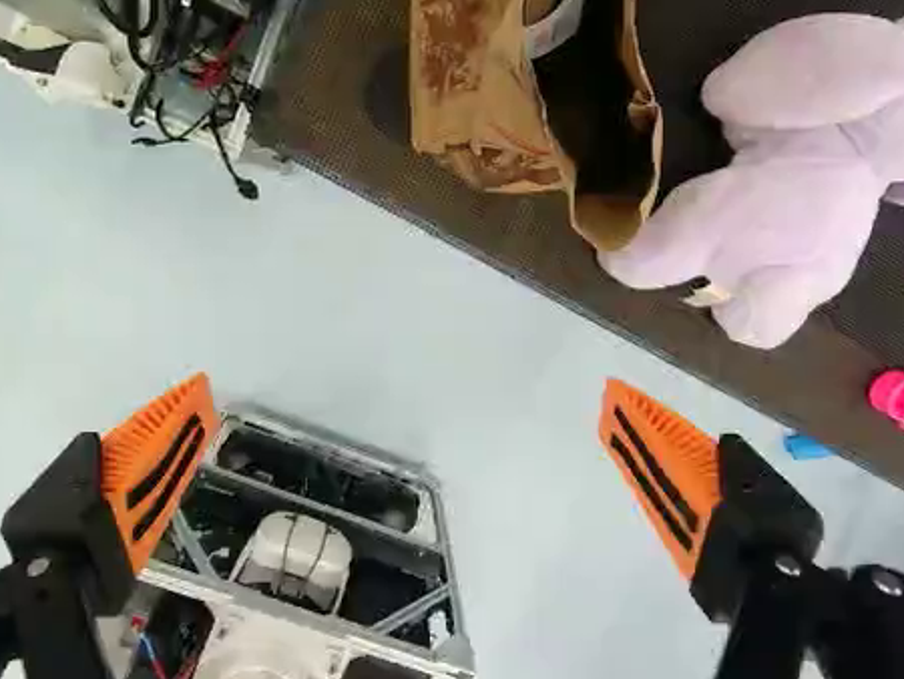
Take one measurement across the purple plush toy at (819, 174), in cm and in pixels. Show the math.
Actual span ≈ 18.8 cm
Edges: (733, 56), (866, 239)
Apparent span = √((866 - 733)² + (239 - 56)²) = 226 px
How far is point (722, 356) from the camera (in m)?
0.548
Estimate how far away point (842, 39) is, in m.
0.339
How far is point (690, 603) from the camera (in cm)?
135.8
